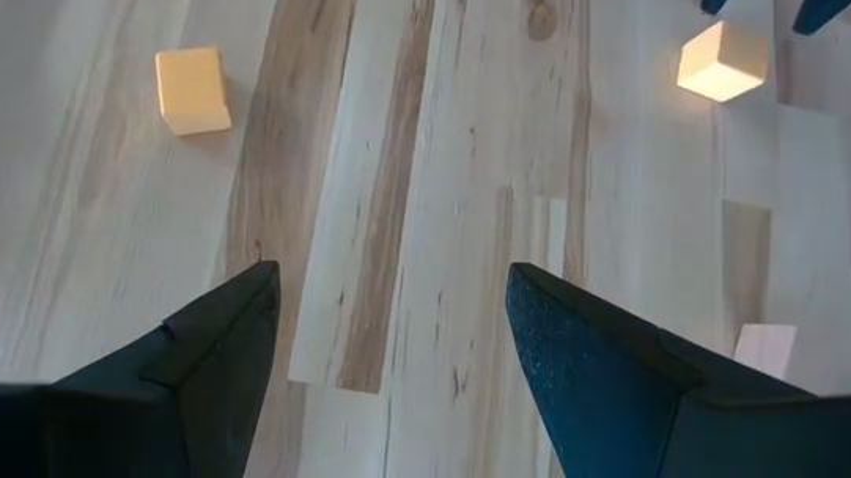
the small orange block at (x=189, y=68) lateral offset from jaws = 8.6 cm left
camera depth of the pale wooden block at (x=763, y=351) = 24.9 cm
Gripper-view vertical move to the small orange block at (x=189, y=68) = up
the pale wooden block at (x=763, y=351) side-to-side offset from the jaws = 19.1 cm right
forward gap from the jaw tips along the gripper's axis to the small orange block at (x=189, y=68) = 14.0 cm
